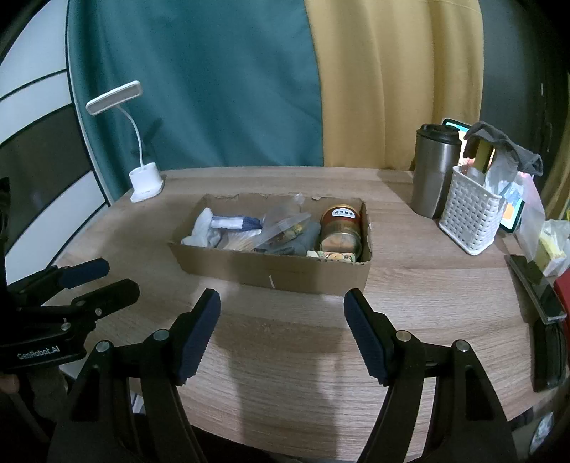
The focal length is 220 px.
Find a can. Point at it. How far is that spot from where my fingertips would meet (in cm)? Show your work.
Where the fingertips would meet: at (283, 293), depth ~ 12.9 cm
Can: at (341, 219), depth ~ 27.5 cm
Forward = object depth - fingertip depth = 27.5 - 12.9 = 14.6 cm
Right of the fingertips ~ 7.6 cm
Down from the fingertips ~ -5.4 cm
Distance = sqrt(forward**2 + right**2 + down**2) = sqrt(14.6**2 + 7.6**2 + (-5.4)**2) = 17.3 cm
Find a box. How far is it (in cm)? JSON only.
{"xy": [313, 275], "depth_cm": 23.4}
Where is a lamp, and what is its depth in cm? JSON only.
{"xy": [147, 182], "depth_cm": 53.1}
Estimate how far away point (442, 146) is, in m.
0.261
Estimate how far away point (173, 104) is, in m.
0.487
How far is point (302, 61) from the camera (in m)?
0.378
